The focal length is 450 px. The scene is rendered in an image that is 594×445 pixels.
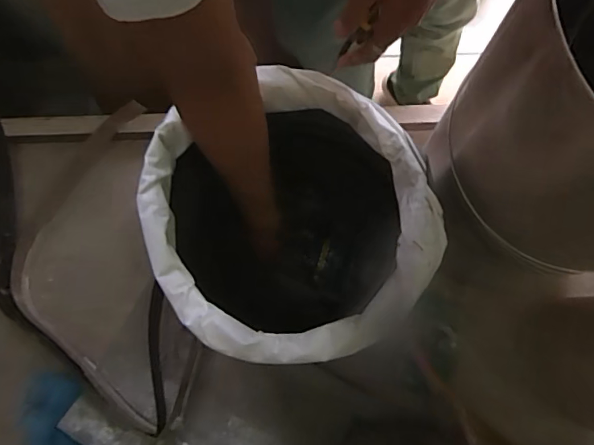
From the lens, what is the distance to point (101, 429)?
0.814 m

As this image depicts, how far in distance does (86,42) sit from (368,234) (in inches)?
22.49

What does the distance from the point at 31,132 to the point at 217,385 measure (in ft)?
1.991

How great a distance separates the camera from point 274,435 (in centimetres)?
79.8

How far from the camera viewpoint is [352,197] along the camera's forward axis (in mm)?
785

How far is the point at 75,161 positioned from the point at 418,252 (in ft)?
2.391

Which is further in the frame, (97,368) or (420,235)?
(97,368)

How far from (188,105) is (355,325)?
0.842ft

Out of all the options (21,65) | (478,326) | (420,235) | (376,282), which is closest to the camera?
(420,235)

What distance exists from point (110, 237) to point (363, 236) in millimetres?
496

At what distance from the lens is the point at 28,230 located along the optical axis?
866mm

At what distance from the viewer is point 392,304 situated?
437 millimetres

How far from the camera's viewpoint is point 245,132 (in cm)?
46.1

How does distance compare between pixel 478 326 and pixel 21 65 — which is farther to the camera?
pixel 21 65

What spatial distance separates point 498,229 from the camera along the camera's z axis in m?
0.491

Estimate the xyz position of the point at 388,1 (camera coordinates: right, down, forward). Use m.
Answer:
(0.082, -0.195, 0.397)

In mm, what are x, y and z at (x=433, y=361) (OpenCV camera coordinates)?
(233, 235, 757)

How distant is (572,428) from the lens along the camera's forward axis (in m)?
0.790

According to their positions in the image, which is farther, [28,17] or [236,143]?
[28,17]

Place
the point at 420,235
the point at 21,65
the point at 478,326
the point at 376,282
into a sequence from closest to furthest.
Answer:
1. the point at 420,235
2. the point at 376,282
3. the point at 478,326
4. the point at 21,65

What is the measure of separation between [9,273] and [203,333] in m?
0.597

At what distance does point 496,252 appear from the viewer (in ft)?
2.710

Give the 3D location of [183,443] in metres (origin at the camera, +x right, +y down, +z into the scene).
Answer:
(-0.194, 0.378, 0.781)
